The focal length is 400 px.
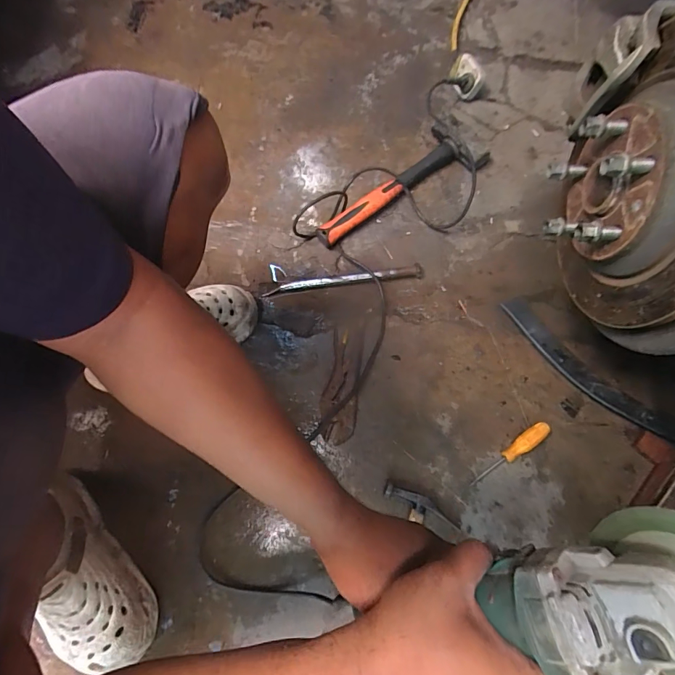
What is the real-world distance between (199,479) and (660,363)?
2.677 feet

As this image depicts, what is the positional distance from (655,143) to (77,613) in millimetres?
853

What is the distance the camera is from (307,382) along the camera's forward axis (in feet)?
2.304

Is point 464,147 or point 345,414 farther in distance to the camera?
point 464,147

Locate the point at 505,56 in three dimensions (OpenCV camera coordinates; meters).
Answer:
(0.400, -0.669, 0.976)

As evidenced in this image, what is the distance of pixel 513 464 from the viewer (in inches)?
25.82

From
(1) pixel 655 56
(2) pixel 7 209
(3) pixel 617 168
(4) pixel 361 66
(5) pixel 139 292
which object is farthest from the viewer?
(4) pixel 361 66

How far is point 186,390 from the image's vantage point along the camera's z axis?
291mm

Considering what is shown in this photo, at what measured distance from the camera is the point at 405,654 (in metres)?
0.253

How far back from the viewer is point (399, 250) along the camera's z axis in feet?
2.636

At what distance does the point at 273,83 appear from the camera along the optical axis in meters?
0.887

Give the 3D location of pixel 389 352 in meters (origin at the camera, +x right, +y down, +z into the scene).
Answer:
(0.093, 0.027, 0.724)

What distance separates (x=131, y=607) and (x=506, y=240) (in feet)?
2.894

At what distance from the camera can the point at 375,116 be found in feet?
2.912

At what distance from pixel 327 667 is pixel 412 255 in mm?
679

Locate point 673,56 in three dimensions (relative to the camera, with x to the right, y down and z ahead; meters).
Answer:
(0.333, -0.278, 0.408)

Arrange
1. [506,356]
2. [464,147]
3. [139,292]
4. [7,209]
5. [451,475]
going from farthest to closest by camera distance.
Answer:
[464,147] → [506,356] → [451,475] → [139,292] → [7,209]

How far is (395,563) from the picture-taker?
327 mm

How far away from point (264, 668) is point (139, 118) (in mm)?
381

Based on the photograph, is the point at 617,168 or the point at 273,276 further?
the point at 273,276

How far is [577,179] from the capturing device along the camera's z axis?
1.635 ft

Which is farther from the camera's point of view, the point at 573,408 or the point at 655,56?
the point at 573,408

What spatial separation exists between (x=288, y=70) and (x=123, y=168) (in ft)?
2.531
